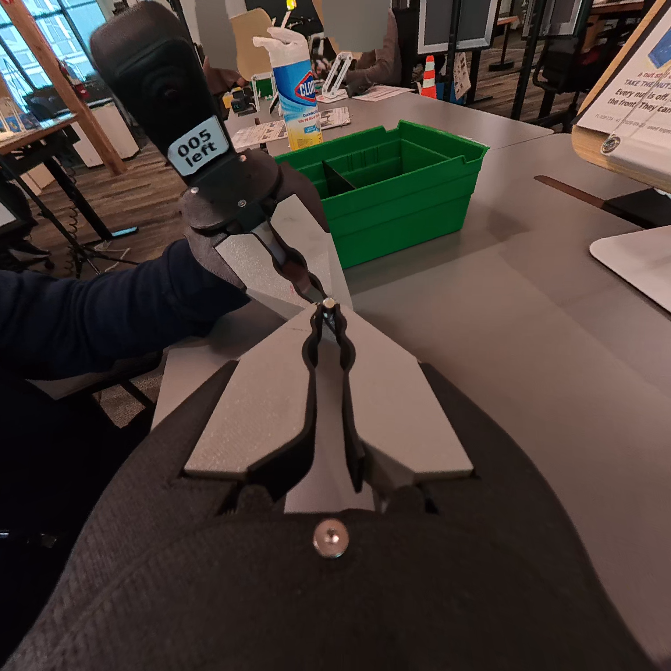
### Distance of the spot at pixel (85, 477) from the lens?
312 mm.

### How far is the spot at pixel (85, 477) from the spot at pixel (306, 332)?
361 mm.

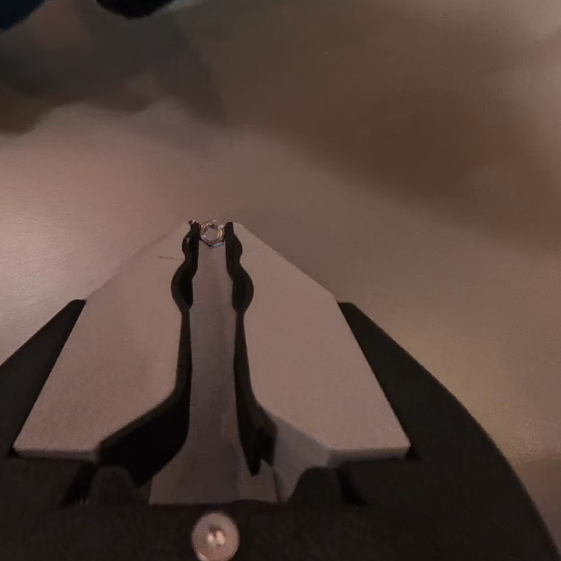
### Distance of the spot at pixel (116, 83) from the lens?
192 mm.

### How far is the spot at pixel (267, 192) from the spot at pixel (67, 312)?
122 mm.

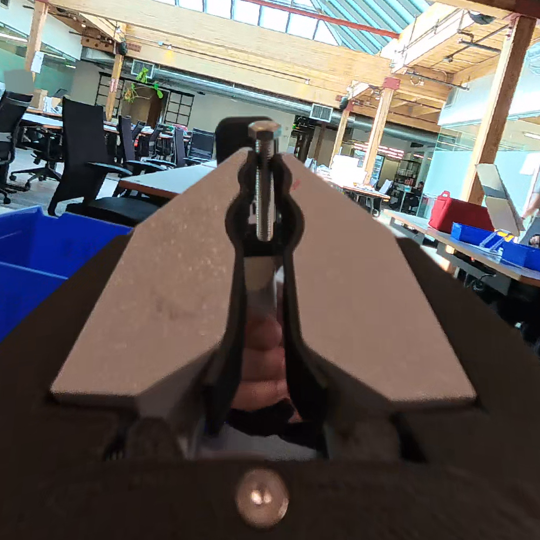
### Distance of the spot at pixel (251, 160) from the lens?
121 mm.

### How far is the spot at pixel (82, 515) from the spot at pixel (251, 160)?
91 mm.

